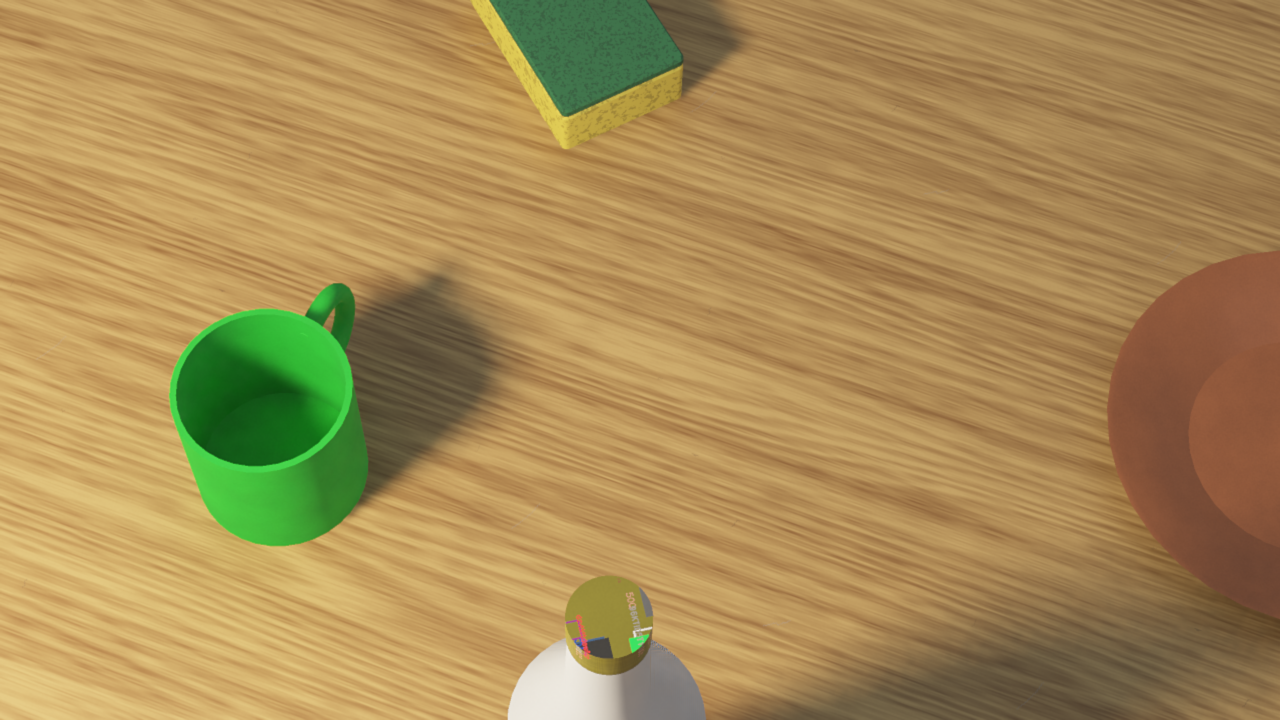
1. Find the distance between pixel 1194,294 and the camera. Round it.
It's 47 in away.
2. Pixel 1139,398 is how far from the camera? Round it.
Pixel 1139,398 sits about 46 in away.
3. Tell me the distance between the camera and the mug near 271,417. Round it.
46 in.
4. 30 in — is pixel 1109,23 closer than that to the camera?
no
